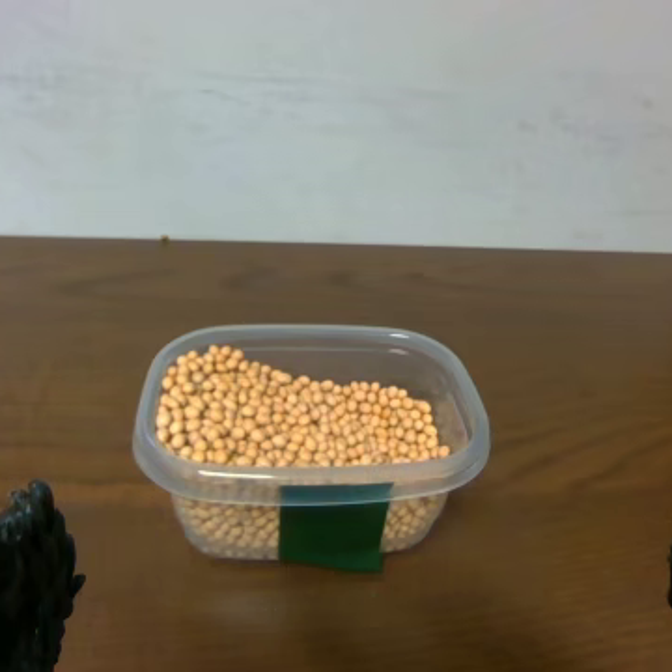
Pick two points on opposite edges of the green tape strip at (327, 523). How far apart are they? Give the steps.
Physical size ≈ 4.5 cm
Edge pixels: (280, 520), (382, 528)
Apparent size = √((382 - 280)² + (528 - 520)²) = 102 px
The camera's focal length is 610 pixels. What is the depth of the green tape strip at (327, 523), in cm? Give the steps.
Distance = focal length · physical size / apparent size = 610 · 4.5 / 102 = 26.9 cm
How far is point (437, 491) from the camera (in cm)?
25.0
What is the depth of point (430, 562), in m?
0.295
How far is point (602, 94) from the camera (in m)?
0.591
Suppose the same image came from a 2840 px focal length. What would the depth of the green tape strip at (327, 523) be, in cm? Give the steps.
Distance = focal length · physical size / apparent size = 2840 · 4.5 / 102 = 125.3 cm
